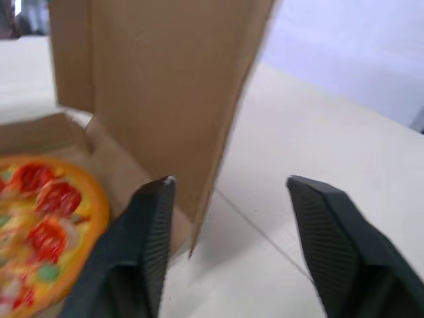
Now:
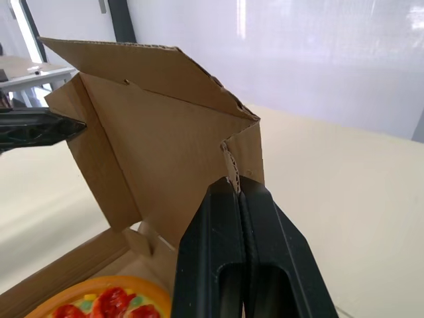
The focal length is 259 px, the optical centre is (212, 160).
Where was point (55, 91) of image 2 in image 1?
out of view
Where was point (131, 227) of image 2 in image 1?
[81, 128]
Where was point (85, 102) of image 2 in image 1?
out of view
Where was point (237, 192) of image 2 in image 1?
on the gripper
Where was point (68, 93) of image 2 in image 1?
out of view
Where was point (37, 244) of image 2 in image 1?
out of view
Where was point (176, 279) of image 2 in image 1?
on the gripper
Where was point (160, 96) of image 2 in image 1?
out of view
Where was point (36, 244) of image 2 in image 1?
out of view
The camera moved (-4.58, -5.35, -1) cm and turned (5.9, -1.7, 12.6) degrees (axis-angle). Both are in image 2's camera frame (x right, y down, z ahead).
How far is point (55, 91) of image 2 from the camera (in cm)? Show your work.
In image 1: out of view, so can't triangulate
Depth by eye ≈ 21.4 cm
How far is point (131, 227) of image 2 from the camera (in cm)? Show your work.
In image 1: (81, 128)
Lens distortion: small
With the camera's turn undone = (81, 128) rotated by (-5.9, 1.7, -12.6) degrees = (90, 183)
Parallax in y = 183 - 227 = -44 px
Pixels from centre = 183 - 160 = 23 px
Depth = (focal length * move down - pixels from centre * move ahead) / parallax = (259 * (-5.35) - 23 * (-1)) / (-44) = (-1385.65 - (-23)) / (-44) = -1362.65 / (-44) = 31.0 cm
